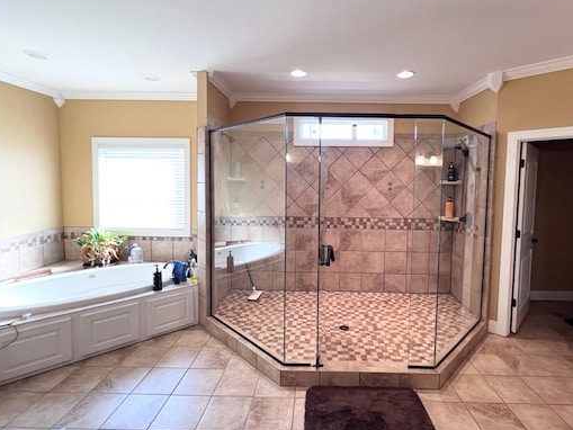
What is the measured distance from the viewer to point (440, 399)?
2100mm

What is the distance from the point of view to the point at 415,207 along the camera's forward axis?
360 cm

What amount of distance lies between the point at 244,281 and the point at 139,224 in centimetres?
158

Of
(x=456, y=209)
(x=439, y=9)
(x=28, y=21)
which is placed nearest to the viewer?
(x=439, y=9)

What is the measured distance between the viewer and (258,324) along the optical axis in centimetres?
298

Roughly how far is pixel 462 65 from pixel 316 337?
2.74 metres

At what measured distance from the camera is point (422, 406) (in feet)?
6.65

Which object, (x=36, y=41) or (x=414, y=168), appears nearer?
(x=36, y=41)

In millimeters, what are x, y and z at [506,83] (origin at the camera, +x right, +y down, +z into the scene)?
(2083, -1243, 2604)

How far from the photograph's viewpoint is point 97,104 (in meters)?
3.80

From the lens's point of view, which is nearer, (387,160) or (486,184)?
(486,184)

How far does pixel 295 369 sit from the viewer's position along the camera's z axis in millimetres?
2322

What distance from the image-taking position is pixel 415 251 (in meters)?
3.68

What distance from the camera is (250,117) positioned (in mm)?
3683

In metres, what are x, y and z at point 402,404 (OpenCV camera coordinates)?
(0.79, 1.27, 2.05)

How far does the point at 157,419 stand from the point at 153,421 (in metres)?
0.02

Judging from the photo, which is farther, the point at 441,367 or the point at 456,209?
the point at 456,209

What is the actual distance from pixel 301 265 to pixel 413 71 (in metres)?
2.34

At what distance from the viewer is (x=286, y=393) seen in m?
2.24

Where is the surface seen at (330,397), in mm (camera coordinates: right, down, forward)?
(318, 1261, 2150)

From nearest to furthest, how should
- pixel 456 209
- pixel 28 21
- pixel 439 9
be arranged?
pixel 439 9 < pixel 28 21 < pixel 456 209

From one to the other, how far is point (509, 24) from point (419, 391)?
8.54ft

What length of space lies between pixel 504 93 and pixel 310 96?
2.02 metres
